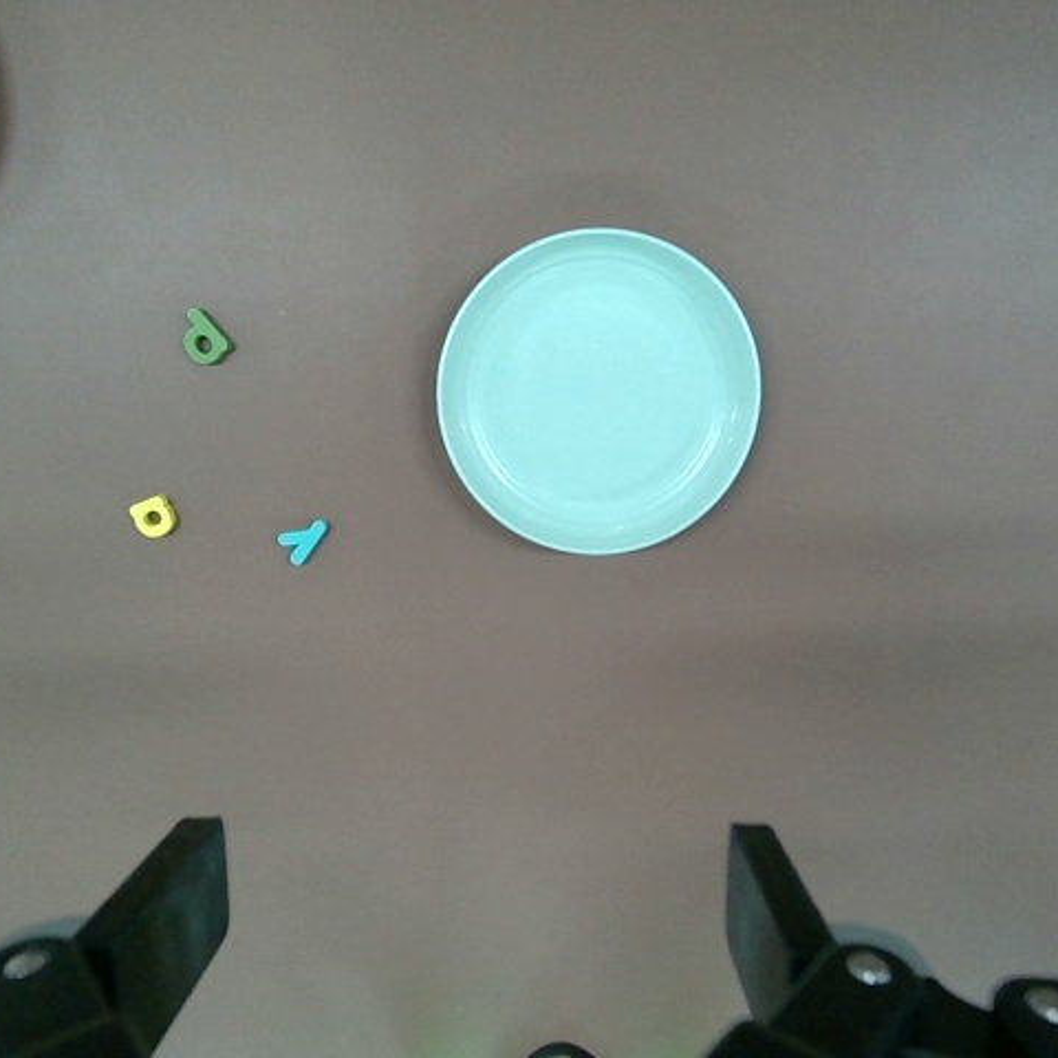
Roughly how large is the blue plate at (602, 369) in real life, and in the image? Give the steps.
Real size ~ 19.8 cm
Edge pixels: (598, 230), (598, 554)
Size in pixels = 554 - 230 = 324 px
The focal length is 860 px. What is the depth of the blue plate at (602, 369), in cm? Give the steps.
Depth = focal length * real size / size in pixels = 860 * 19.8 / 324 = 52.6 cm
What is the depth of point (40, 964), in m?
0.102
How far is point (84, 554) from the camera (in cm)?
57.0
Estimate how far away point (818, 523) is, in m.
0.566
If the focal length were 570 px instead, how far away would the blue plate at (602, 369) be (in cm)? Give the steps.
Depth = focal length * real size / size in pixels = 570 * 19.8 / 324 = 34.8 cm
